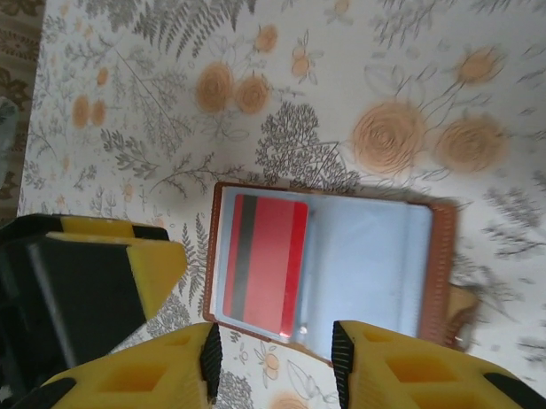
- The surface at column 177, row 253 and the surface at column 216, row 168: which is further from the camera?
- the surface at column 216, row 168
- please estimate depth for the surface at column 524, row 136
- 15.8cm
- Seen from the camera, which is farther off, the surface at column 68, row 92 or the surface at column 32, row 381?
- the surface at column 68, row 92
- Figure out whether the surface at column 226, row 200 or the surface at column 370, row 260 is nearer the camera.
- the surface at column 370, row 260
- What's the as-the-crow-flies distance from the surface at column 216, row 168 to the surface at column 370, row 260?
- 14.0cm
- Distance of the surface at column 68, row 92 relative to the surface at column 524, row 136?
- 45.9cm
